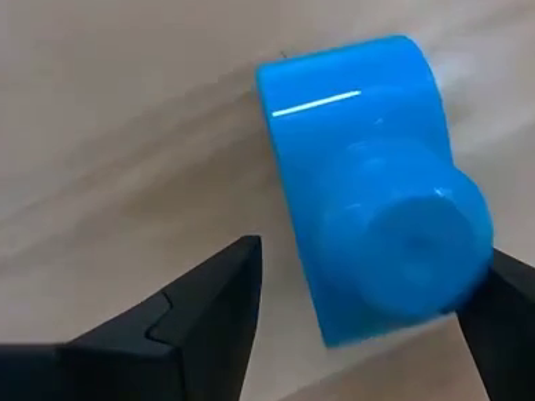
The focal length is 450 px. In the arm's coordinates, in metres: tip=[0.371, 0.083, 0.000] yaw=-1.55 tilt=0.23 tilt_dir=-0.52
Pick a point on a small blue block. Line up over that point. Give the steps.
Small blue block: pixel (359, 163)
Spot straight below the gripper: (361, 258)
Gap right in the picture ~ -0.005 m
Gap up in the picture ~ 0.026 m
Picture right, in the arm's axes = (cos(yaw), sin(yaw)) = (cos(-1.55), sin(-1.55)) = (0.021, -1.000)
Picture up, in the arm's axes = (-sin(yaw), cos(yaw)) = (1.000, 0.021)
Move = gap right * picture right + gap up * picture up = -0.005 * (0.021, -1.000) + 0.026 * (1.000, 0.021) = (0.026, 0.006) m
New position = tip + move = (0.371, 0.083) + (0.026, 0.006) = (0.397, 0.089) m
Length of the move = sqrt(0.026**2 + 0.006**2) = 0.027 m
Lined up to begin with (within 0.02 m)? 0.027 >= 0.02, so no
